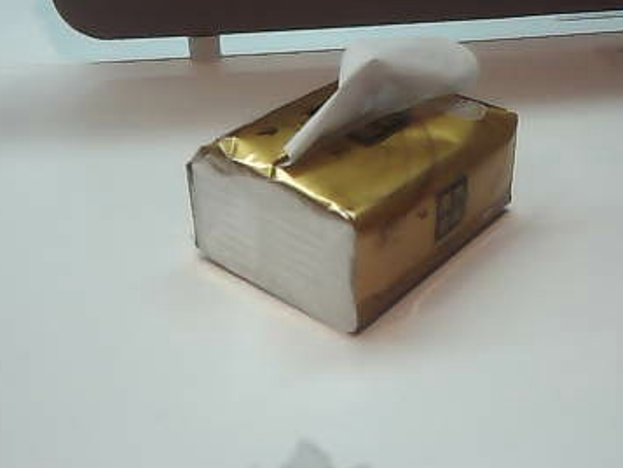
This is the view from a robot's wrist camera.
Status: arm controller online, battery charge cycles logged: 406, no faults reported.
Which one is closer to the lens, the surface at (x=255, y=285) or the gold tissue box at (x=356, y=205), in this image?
the gold tissue box at (x=356, y=205)
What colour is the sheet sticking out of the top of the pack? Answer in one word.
White
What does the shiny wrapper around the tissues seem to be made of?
thin plastic film
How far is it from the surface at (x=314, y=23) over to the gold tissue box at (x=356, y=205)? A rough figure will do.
32 centimeters
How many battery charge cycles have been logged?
406 cycles
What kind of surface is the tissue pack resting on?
a smooth white tabletop
